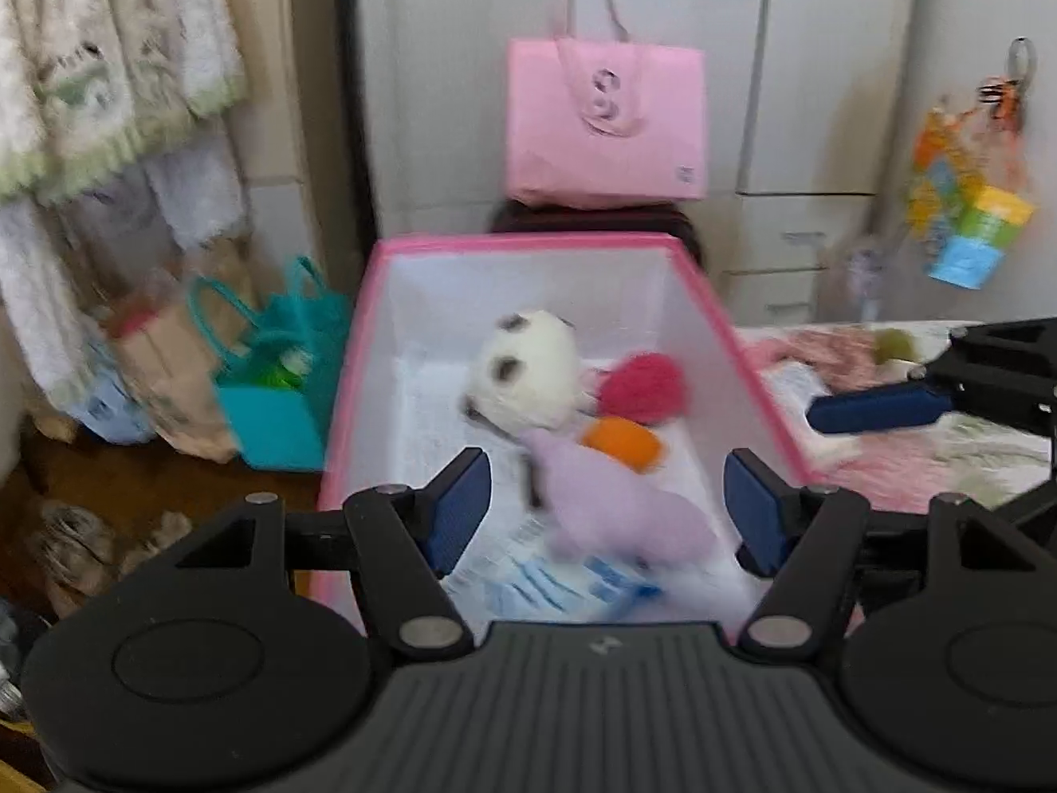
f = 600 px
1. If the camera wanted to lean toward the teal bag seen at (286,374), which way would it lean, left or right?
[A] right
[B] left
B
2. Reading the picture upward from its lower edge, which comes last, the purple plush toy or the panda plush?
[A] the panda plush
[B] the purple plush toy
A
